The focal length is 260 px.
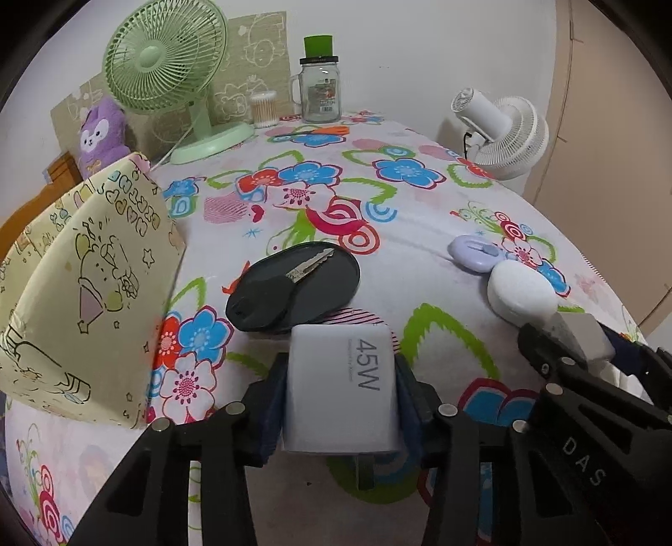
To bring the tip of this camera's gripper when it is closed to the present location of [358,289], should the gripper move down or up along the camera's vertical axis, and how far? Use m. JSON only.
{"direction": "up", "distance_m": 0.037}

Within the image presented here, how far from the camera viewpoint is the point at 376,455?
0.321 ft

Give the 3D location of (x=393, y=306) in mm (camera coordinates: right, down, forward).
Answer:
(32, 7, 149)

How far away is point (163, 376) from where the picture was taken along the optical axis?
4.82 inches

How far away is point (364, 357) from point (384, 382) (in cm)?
1.3

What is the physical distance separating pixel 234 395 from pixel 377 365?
7.4 cm

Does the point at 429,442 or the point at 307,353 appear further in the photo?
the point at 307,353

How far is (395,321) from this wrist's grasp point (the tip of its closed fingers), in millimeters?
39

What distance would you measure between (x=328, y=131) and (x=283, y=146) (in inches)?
3.60

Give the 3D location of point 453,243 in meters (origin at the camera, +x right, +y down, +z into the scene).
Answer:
(0.083, -0.037, 0.172)

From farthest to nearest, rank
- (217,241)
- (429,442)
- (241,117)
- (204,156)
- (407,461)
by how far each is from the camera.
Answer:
(241,117) → (204,156) → (217,241) → (407,461) → (429,442)

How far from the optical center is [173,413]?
10.9 centimetres

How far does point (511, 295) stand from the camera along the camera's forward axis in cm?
13.0

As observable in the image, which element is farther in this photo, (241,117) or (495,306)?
(241,117)

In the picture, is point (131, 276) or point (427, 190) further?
point (427, 190)

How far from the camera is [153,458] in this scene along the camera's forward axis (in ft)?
0.154

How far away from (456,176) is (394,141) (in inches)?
5.02

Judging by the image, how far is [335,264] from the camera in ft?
0.487

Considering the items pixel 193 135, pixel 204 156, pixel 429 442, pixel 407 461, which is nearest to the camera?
pixel 429 442

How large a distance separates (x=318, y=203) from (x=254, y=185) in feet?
0.290

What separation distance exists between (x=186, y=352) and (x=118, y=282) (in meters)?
0.059

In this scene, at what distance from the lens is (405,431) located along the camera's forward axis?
8.1 centimetres

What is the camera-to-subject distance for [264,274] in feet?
0.464

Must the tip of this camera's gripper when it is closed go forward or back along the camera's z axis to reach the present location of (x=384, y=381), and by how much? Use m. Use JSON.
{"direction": "back", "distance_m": 0.035}

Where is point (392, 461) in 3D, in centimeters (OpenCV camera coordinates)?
(2.4, 7.4, 9.6)

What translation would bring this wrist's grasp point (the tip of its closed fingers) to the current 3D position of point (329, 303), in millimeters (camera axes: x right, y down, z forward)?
(-5, -30, 3)

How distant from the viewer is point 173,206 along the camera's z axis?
0.794 ft
